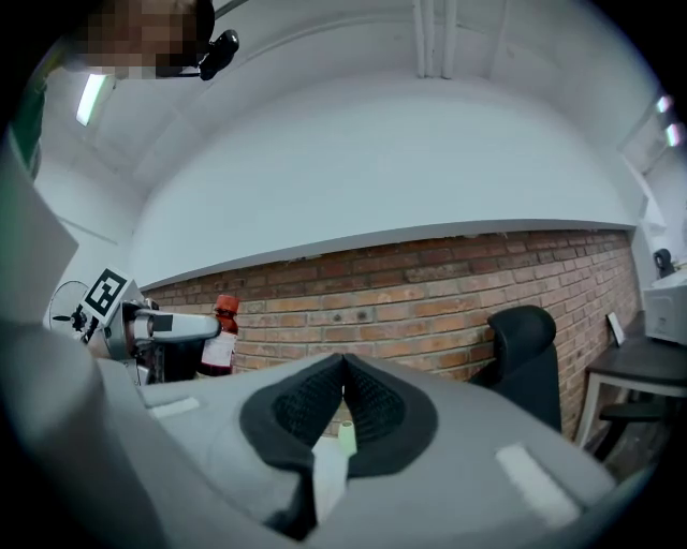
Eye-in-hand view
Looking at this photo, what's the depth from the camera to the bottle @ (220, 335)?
16.1 centimetres
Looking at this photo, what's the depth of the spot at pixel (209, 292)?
71.4 centimetres
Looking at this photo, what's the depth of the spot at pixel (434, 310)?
48.5 centimetres
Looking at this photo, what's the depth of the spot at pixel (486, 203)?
39.5 centimetres
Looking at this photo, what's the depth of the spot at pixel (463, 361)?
42.0 centimetres
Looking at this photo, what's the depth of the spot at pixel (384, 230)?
44.4 centimetres
